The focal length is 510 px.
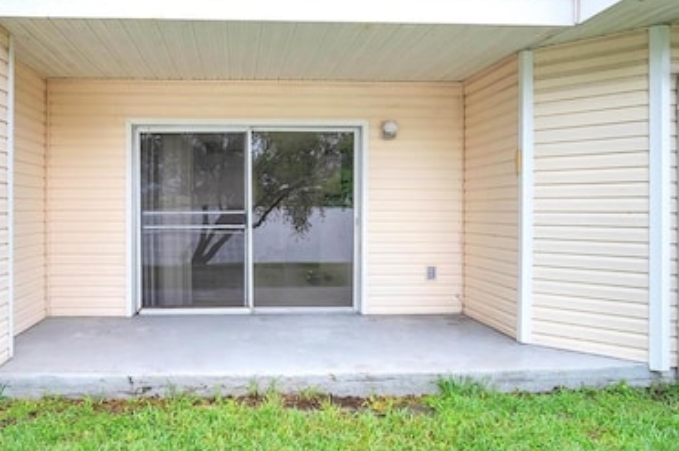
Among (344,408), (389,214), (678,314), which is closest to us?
(344,408)

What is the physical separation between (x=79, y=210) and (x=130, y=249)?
2.17 ft

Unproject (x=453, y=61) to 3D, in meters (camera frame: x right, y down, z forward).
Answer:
(1.00, -1.51, 4.84)

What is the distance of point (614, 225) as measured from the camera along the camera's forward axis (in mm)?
4296

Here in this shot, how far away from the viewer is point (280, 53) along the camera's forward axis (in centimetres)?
432

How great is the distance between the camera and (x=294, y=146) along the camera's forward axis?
544 cm

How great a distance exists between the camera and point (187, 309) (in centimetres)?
527

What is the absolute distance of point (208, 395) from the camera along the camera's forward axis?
354 centimetres

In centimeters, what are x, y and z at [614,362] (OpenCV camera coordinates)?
(198, 100, 425)

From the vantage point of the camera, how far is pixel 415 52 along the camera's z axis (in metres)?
4.46

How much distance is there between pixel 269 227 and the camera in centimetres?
546

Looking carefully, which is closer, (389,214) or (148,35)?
(148,35)

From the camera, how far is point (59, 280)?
487 cm

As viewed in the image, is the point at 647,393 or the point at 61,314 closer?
the point at 647,393

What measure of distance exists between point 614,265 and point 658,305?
378 millimetres

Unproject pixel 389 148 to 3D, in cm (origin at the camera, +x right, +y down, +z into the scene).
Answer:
(48, -82, 553)

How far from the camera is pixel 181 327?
4666 millimetres

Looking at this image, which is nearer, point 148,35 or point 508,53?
point 148,35

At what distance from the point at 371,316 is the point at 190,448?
2.92m

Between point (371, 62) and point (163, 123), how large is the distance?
2.17m

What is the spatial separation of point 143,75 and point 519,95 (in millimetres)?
3484

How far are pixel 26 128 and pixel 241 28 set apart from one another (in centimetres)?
231

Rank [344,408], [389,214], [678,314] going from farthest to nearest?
1. [389,214]
2. [678,314]
3. [344,408]
